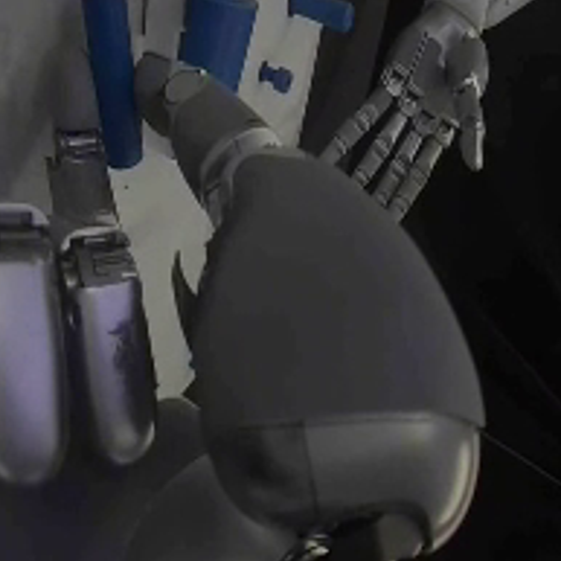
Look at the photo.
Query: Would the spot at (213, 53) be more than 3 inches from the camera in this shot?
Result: Yes
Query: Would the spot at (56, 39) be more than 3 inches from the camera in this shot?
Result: Yes
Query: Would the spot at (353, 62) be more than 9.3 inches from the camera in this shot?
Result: Yes
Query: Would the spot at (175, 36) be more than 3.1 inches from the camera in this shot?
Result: Yes
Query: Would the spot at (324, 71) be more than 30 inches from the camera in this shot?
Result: No
